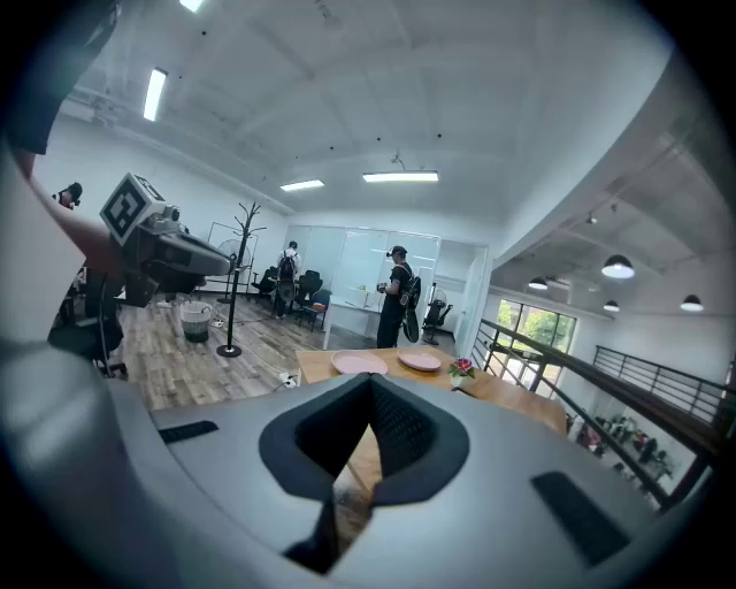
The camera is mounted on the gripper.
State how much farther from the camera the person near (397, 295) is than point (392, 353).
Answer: around 1.24 m
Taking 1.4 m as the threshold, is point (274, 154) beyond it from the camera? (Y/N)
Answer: Y
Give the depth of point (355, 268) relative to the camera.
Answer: around 3.85 m
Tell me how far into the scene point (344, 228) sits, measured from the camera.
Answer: around 4.02 m
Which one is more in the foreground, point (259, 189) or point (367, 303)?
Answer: point (367, 303)
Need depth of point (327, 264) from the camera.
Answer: around 4.17 m
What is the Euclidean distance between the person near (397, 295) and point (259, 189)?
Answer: around 4.32 m
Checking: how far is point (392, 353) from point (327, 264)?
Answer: around 3.55 m
